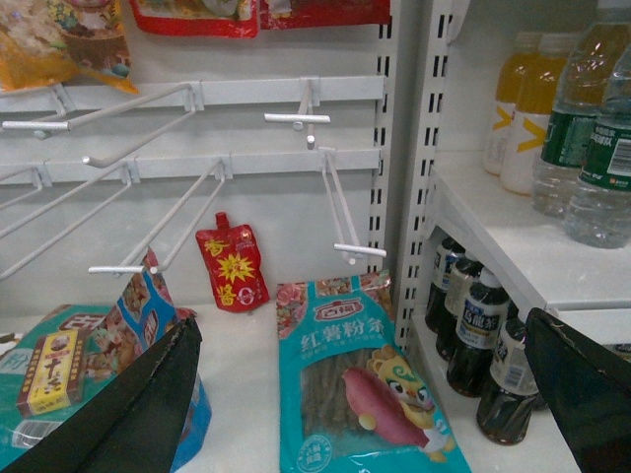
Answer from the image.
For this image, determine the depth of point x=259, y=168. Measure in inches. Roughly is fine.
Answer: 22 in.
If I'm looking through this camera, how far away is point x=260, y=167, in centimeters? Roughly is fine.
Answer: 57 cm or so.
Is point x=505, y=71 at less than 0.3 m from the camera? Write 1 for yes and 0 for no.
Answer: 0
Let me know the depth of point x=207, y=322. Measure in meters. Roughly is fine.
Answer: Point x=207, y=322 sits about 0.66 m away.
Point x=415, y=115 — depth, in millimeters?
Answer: Around 593 mm.
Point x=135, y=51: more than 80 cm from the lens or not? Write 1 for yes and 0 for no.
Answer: 0
